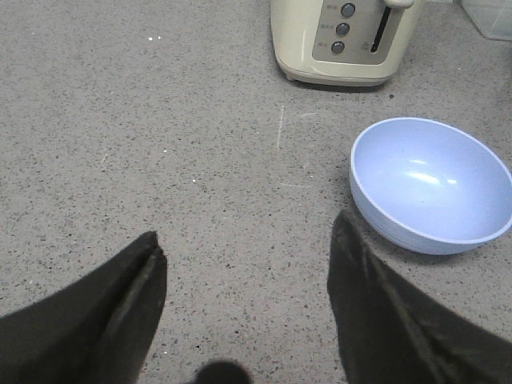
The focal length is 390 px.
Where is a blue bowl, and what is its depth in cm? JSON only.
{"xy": [430, 188], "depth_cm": 37.2}
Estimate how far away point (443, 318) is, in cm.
7.5
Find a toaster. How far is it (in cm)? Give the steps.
Position in the image: (330, 42)
Endpoints: (274, 43), (408, 43)
Size in the image = 408 - 274 = 134 px
Physical size ≈ 15.1 cm
Distance from the camera = focal length · physical size / size in the image = 390 · 15.1 / 134 = 43.9 cm
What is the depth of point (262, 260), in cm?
32.2
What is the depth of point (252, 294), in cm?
30.2
